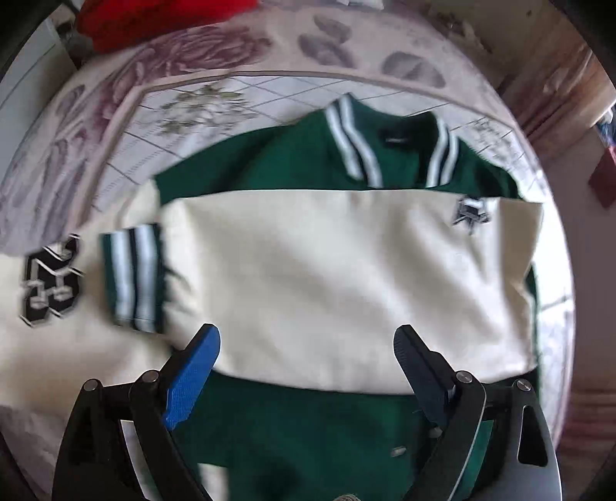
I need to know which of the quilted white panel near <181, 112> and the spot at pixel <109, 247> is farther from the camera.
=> quilted white panel near <181, 112>
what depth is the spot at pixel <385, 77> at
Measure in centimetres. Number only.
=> 20.8
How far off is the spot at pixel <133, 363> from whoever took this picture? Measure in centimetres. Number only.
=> 12.2
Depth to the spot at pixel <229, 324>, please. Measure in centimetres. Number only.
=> 13.9
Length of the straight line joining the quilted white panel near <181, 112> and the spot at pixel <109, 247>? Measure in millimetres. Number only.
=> 150
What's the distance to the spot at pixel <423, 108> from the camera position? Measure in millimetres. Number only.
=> 195
